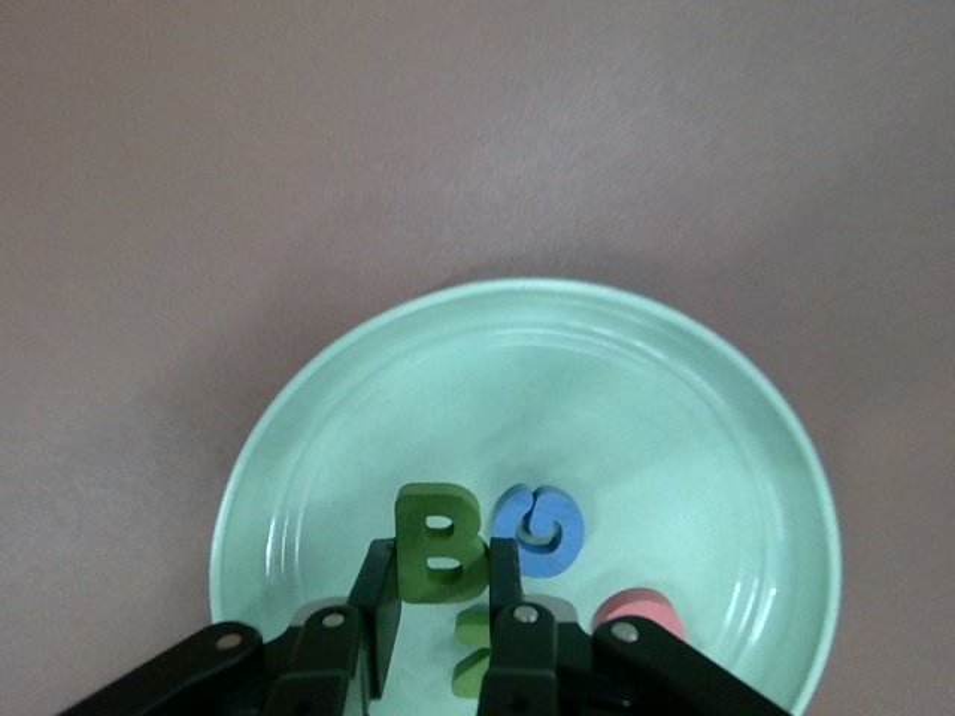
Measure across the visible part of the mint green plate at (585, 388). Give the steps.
Actual size ≈ 17.9 cm
Edges: (250, 436), (834, 518)
Size in the image = √((834 - 250)² + (518 - 436)²) = 590 px
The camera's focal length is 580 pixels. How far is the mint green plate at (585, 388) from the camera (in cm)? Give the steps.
Distance from the camera = focal length × actual size / size in the image = 580 × 17.9 / 590 = 17.6 cm
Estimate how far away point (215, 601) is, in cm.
17.8
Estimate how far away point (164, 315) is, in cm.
19.4
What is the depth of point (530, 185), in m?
0.19
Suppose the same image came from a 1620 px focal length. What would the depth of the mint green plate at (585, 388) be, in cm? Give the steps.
Distance from the camera = focal length × actual size / size in the image = 1620 × 17.9 / 590 = 49.1 cm
